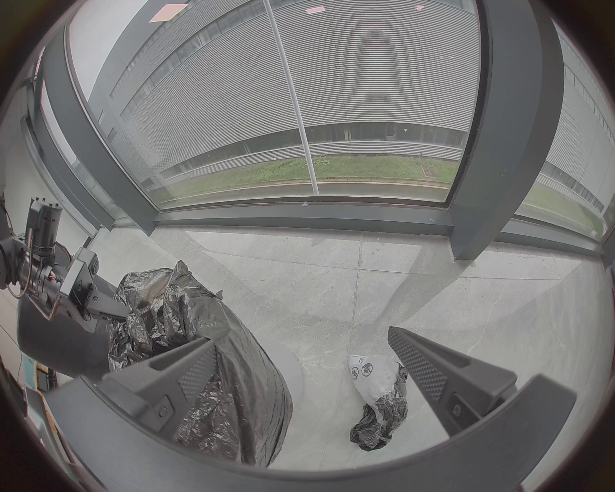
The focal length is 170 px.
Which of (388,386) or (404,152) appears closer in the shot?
(388,386)

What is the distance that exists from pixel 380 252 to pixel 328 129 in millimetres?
321

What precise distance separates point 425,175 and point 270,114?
414mm

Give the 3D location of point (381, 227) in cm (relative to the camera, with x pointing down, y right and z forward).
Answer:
(-5.0, 20.0, 42.3)

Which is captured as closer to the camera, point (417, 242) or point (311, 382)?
point (311, 382)

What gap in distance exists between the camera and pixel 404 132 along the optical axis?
288 mm

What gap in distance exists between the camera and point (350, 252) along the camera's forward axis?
0.421 meters

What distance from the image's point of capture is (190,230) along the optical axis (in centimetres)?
64.0

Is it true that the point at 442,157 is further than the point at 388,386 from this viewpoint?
Yes

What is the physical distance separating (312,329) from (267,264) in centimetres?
21.3

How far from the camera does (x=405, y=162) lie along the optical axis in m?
0.345

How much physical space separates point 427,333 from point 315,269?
0.296 m

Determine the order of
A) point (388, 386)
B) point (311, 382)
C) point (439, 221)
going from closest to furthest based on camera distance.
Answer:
point (388, 386) < point (311, 382) < point (439, 221)

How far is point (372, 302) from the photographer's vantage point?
338 millimetres

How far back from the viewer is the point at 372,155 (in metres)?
0.356

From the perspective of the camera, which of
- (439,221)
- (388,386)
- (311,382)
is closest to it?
(388,386)

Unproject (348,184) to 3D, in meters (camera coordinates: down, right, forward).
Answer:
(-0.173, 0.116, 0.445)

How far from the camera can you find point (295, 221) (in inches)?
19.29

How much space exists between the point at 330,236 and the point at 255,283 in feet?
0.793

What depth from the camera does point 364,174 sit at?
405mm

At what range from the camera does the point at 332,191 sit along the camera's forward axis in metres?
0.473

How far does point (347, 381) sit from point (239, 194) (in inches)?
24.58

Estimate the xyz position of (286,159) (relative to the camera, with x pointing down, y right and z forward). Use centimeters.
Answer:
(-23.6, -5.5, 41.9)
